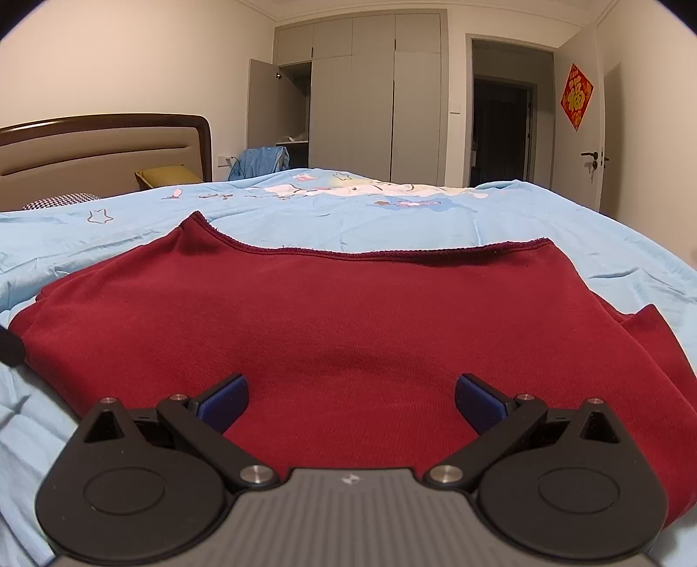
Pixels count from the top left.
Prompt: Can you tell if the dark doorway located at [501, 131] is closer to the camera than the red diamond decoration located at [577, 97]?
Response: Nope.

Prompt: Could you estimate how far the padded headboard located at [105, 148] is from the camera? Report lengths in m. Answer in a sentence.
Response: The depth is 1.25 m.

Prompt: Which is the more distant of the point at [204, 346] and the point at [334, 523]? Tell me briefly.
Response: The point at [204, 346], I'd say.

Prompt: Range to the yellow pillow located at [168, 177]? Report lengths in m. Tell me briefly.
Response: Maybe 1.59 m.

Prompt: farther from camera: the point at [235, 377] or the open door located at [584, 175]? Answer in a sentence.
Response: The open door located at [584, 175] is the farther one.

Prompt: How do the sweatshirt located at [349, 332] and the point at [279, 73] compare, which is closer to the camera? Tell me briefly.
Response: The sweatshirt located at [349, 332], by the look of it.

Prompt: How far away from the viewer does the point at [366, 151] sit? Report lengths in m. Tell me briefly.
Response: 2.74 m from the camera.

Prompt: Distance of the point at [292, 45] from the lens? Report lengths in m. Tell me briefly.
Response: About 2.52 m.

